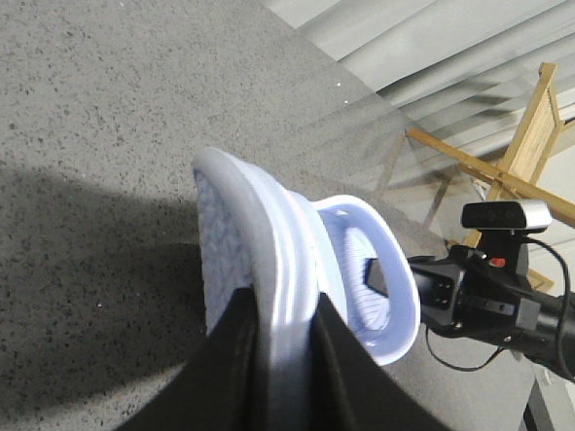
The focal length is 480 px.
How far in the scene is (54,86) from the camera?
0.26 meters

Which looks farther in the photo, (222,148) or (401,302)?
(222,148)

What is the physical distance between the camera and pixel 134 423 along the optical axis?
0.211 feet

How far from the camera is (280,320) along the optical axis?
3.90 inches

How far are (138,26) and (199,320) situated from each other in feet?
0.68

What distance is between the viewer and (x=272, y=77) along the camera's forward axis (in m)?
0.50

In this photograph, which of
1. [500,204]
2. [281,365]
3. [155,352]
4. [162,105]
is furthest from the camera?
[500,204]

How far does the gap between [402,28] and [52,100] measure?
58.2 cm

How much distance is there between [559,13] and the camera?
769 millimetres

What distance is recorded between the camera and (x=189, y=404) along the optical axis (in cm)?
7.0

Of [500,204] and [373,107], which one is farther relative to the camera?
[373,107]

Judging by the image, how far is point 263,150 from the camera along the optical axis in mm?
435

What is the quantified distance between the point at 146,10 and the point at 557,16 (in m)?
0.71

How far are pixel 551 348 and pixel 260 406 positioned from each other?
0.39 m

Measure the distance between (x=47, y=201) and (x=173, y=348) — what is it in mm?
105

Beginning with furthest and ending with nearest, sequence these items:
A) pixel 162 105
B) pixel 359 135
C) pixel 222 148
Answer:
pixel 359 135, pixel 222 148, pixel 162 105

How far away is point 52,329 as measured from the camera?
0.710ft

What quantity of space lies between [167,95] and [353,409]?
306 millimetres

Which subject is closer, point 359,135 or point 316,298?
point 316,298

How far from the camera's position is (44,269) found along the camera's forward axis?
0.22 metres

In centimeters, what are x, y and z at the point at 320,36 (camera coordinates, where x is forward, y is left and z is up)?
(64.6, -4.5, 24.5)

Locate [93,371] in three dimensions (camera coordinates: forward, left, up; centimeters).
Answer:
(22.7, 9.0, -7.2)

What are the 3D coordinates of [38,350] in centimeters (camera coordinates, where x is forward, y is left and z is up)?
(20.9, 10.6, -5.7)
